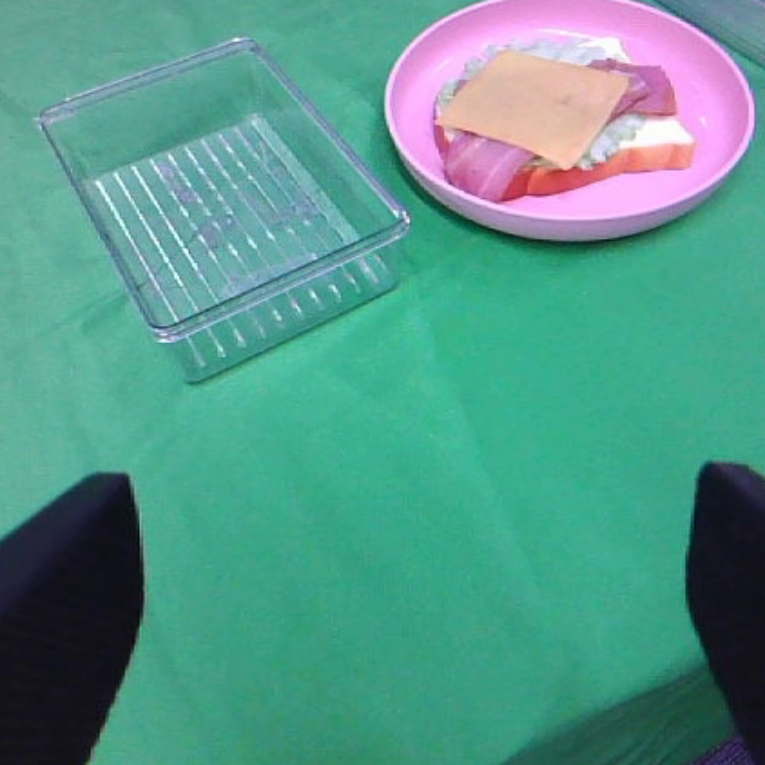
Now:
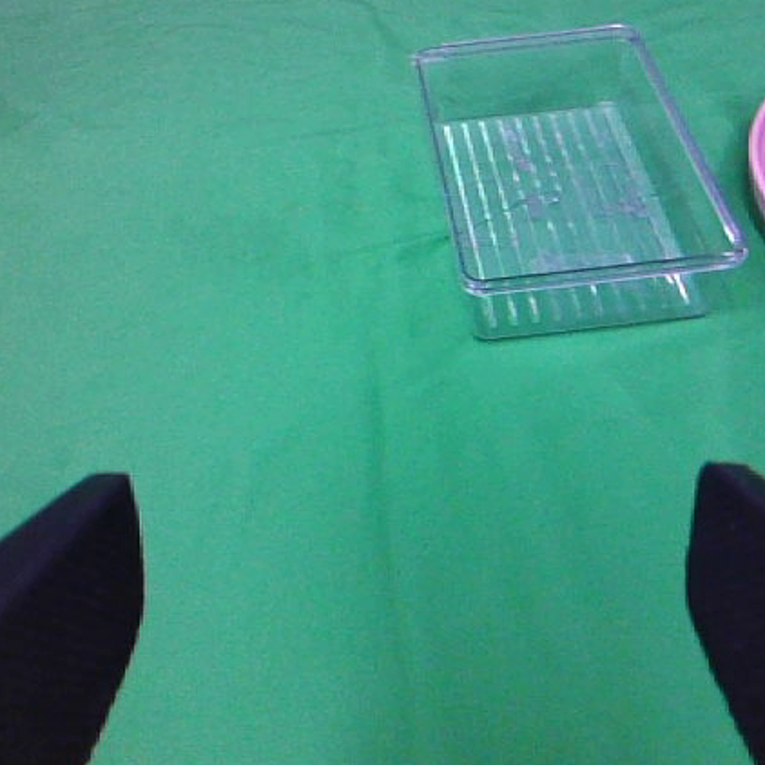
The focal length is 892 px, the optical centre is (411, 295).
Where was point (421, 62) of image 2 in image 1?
[47, 123]
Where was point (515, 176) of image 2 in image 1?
[183, 211]
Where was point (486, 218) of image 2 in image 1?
[165, 261]
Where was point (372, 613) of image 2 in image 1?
[157, 698]
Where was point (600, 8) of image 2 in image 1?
[220, 25]
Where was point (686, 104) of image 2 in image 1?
[325, 96]
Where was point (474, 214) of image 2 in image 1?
[151, 261]
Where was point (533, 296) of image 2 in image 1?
[233, 322]
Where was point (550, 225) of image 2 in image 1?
[231, 248]
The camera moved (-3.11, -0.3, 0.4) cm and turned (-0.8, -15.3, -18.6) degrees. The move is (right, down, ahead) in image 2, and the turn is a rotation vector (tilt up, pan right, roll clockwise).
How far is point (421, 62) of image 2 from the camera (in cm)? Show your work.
Same point in image 1: (47, 123)
Lens distortion: small
With the camera's turn undone = (47, 123) rotated by (0.8, 15.3, 18.6) degrees = (368, 57)
Shift in x = 368 - 421 = -53 px
Pixels from centre = 368 - 411 = -43 px
Depth = (focal length · move right - pixels from centre · move ahead) / shift = (892 · (-3.11) - (-43) · 0.4) / (-53) = (-2774.12 - (-17.2)) / (-53) = -2756.92 / (-53) = 52.0 cm
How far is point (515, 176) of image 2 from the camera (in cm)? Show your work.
Same point in image 1: (183, 211)
Lens distortion: small
With the camera's turn undone = (183, 211) rotated by (0.8, 15.3, 18.6) degrees = (461, 172)
Shift in x = 461 - 515 = -54 px
Pixels from centre = 461 - 411 = 50 px
Depth = (focal length · move right - pixels from centre · move ahead) / shift = (892 · (-3.11) - 50 · 0.4) / (-54) = (-2774.12 - 20) / (-54) = -2794.12 / (-54) = 51.7 cm
